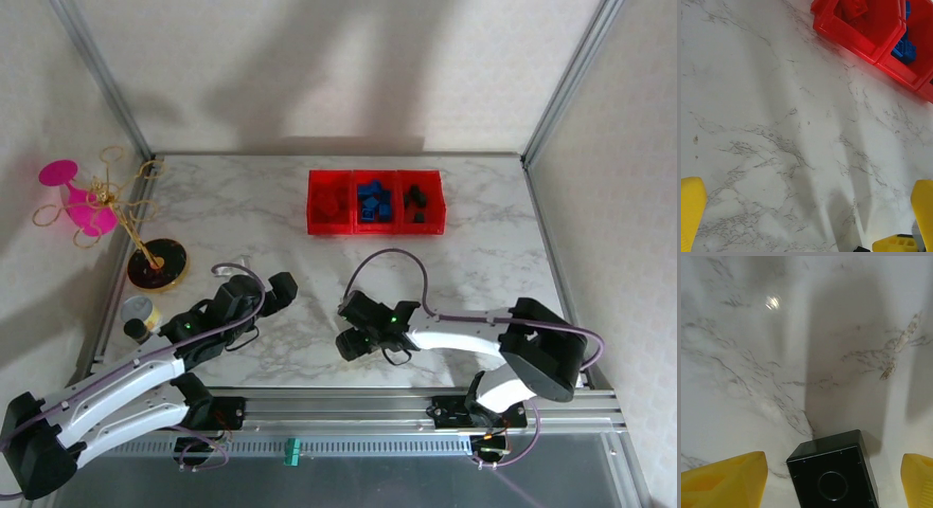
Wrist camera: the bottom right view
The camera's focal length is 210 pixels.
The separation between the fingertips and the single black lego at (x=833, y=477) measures 0.009 meters.
